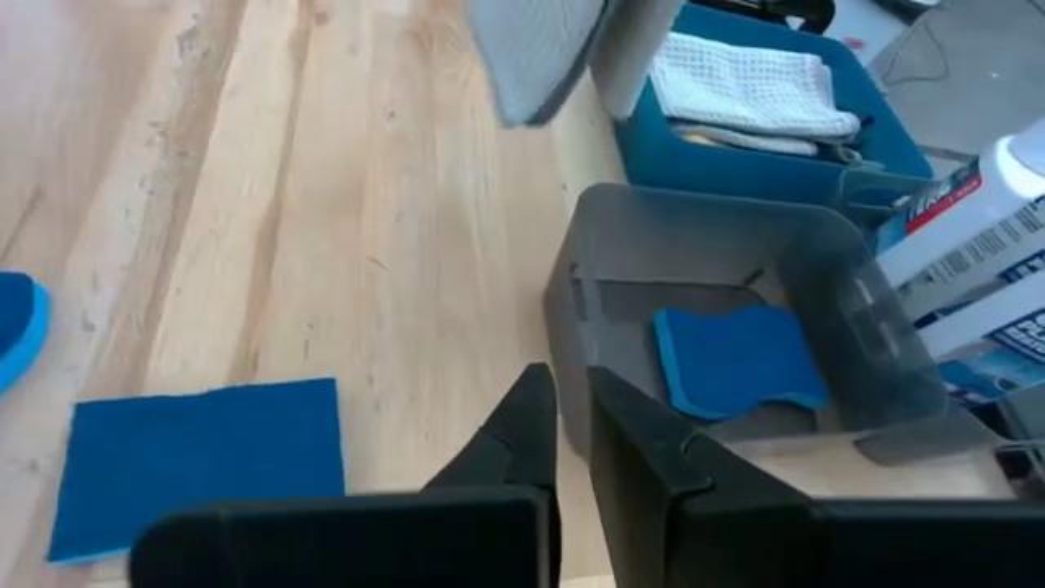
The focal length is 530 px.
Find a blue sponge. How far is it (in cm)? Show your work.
Position in the image: (738, 365)
Edge pixels: (735, 313), (746, 410)
Span in pixels = √((746 - 735)² + (410 - 313)²) = 98 px
Real span ≈ 6.4 cm
Distance from the camera = focal length · real span / span in pixels = 530 · 6.4 / 98 = 34.6 cm
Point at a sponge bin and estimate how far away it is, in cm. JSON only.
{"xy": [691, 252], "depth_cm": 34.5}
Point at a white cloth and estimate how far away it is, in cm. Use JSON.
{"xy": [745, 89], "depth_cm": 42.7}
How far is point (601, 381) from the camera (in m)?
0.096
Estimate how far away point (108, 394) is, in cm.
23.9
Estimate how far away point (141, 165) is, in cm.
30.4
